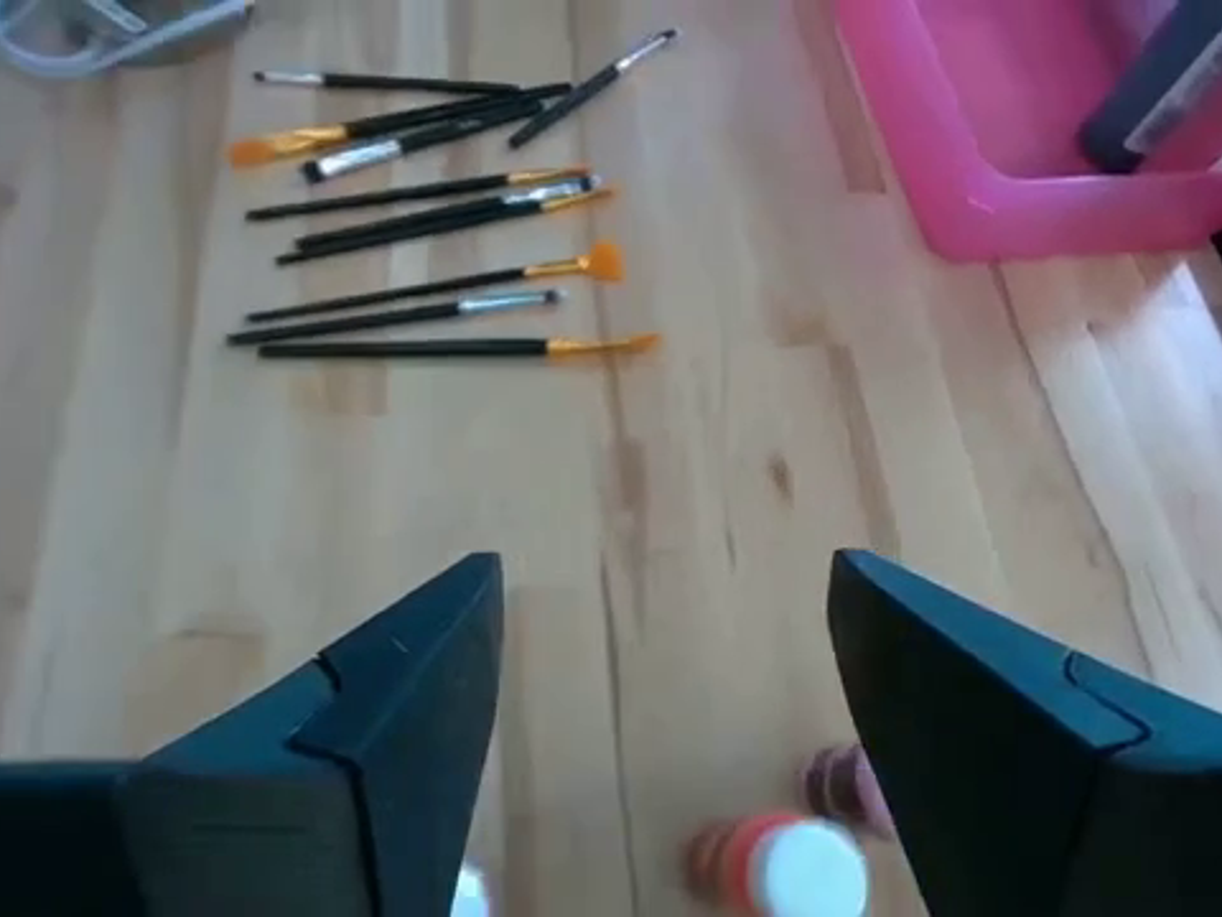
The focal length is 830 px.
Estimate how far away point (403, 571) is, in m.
0.34
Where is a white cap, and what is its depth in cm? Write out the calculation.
Pixel: (810, 880)
Endpoints: (752, 868), (866, 868)
Span in pixels = 866 − 752 = 114 px
Real span ≈ 2.9 cm
Distance = focal length × real span ÷ span in pixels = 830 × 2.9 ÷ 114 = 21.1 cm
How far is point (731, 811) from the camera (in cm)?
30.8
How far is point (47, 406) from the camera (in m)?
0.35
